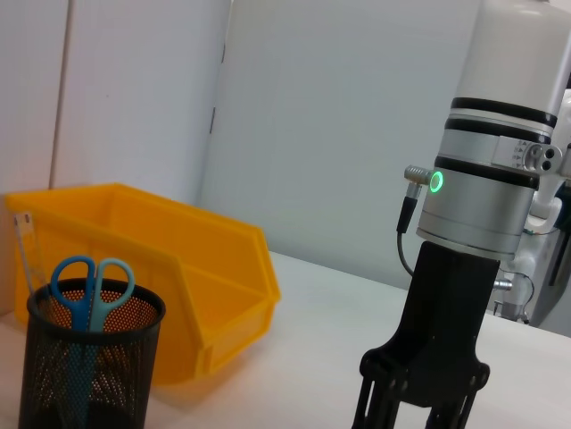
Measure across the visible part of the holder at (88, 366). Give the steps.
Actual size: about 7.4 cm
Edge pixels: (26, 353), (152, 362)
Apparent size = sqrt((152 - 26)^2 + (362 - 353)^2) = 126 px
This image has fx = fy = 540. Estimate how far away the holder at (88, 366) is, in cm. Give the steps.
Distance from the camera = focal length * actual size / apparent size = 540 * 7.4 / 126 = 31.7 cm
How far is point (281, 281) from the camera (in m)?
0.752
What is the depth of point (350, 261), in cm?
87.4
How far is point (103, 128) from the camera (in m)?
0.604
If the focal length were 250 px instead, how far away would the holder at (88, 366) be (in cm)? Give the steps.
Distance from the camera = focal length * actual size / apparent size = 250 * 7.4 / 126 = 14.7 cm
